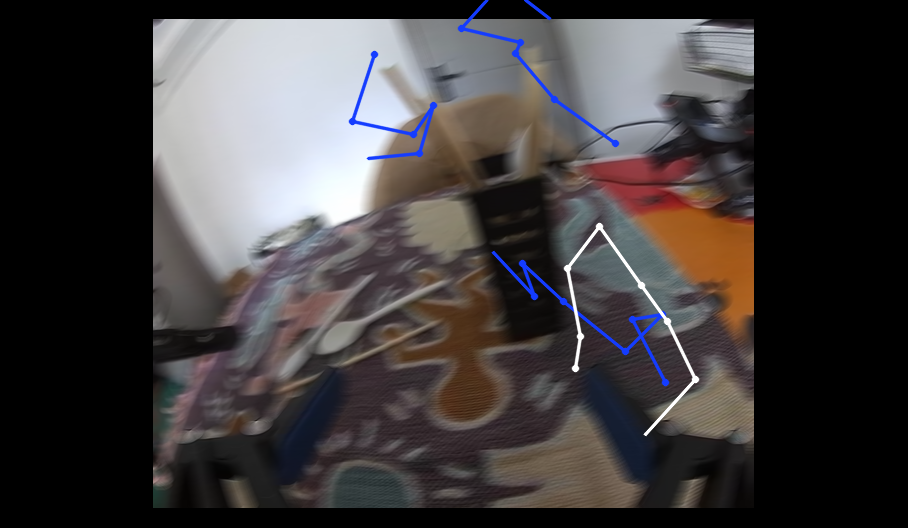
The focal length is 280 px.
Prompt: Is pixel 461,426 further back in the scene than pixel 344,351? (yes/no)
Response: no

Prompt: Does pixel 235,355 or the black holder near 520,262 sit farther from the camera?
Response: pixel 235,355

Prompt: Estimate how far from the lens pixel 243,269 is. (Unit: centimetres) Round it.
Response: 225 centimeters

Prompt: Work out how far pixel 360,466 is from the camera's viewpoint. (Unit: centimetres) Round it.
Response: 15 centimeters

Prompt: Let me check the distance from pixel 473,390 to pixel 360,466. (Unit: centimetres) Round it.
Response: 10 centimeters

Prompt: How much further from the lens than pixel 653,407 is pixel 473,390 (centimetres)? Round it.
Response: 6 centimeters

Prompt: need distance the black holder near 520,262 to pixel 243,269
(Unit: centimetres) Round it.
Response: 298 centimeters

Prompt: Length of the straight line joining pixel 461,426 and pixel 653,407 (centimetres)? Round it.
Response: 13 centimeters

